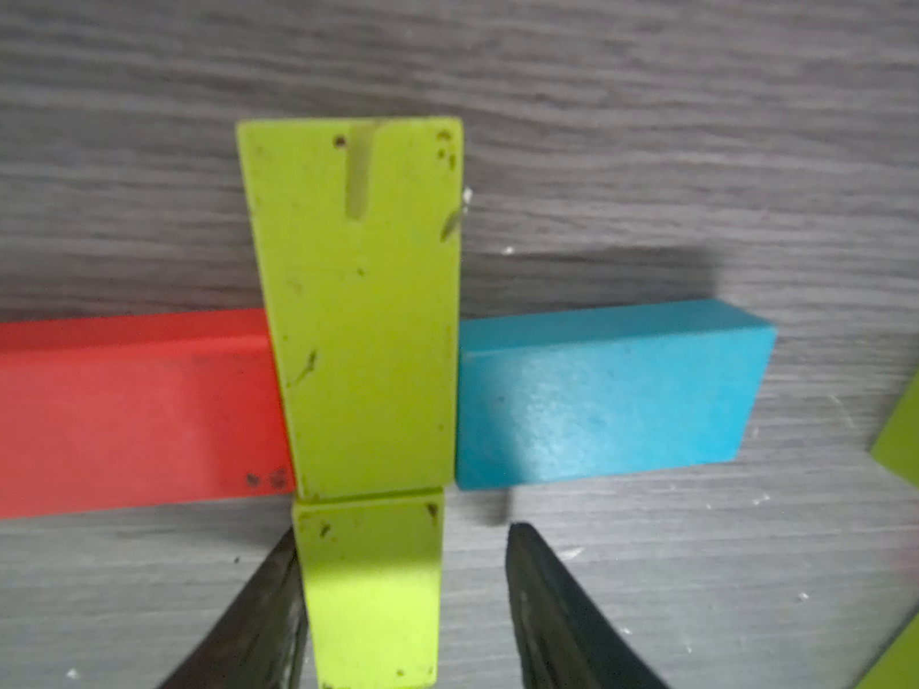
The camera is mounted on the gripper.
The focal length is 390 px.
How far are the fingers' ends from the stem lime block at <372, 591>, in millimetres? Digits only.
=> 15
